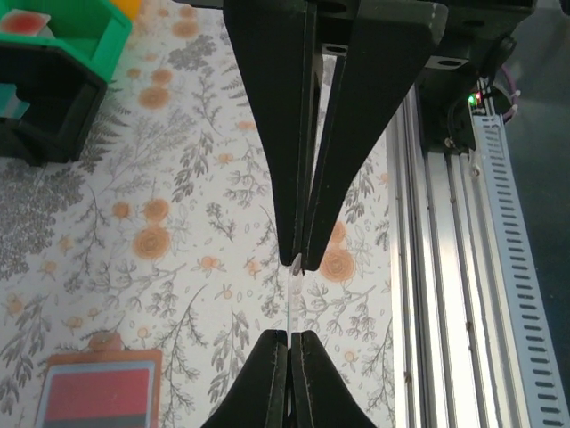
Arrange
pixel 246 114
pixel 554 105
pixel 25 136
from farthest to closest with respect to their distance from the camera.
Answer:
pixel 554 105 > pixel 246 114 > pixel 25 136

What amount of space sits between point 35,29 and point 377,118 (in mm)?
588

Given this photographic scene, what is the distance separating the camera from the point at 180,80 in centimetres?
53.6

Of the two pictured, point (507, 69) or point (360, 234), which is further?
point (507, 69)

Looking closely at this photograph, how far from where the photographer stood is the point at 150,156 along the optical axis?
18.62 inches

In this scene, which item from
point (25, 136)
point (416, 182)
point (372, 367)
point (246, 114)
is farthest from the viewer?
point (246, 114)

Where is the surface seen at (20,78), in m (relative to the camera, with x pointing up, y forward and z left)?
(0.168, 0.474, 0.330)

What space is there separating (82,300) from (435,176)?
0.428 m

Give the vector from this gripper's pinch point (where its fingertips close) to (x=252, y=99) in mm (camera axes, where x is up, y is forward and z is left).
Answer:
(64, 5, 10)

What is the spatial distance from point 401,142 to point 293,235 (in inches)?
17.15

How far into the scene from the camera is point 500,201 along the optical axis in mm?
474

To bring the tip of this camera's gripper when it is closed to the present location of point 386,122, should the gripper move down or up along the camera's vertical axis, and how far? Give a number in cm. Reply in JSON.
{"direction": "up", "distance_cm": 5.7}

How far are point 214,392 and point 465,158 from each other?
16.23 inches

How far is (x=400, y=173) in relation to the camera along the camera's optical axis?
488 millimetres

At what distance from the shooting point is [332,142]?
0.101 meters

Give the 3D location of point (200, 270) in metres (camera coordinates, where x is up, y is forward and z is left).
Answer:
(-0.060, 0.409, 0.089)

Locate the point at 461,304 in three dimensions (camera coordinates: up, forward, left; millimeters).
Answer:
(-96, 410, -188)

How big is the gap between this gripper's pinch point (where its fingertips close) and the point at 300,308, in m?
0.309

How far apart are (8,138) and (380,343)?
0.449 metres

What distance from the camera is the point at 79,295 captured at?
387 mm

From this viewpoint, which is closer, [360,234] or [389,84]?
[389,84]

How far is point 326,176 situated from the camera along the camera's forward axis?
106 mm

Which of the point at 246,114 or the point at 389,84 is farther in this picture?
the point at 246,114

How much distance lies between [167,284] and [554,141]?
537mm

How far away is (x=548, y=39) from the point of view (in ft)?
2.083

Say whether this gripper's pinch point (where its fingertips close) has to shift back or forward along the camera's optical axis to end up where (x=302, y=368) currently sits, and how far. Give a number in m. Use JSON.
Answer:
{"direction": "back", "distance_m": 0.022}

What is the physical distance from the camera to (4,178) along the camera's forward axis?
443 mm
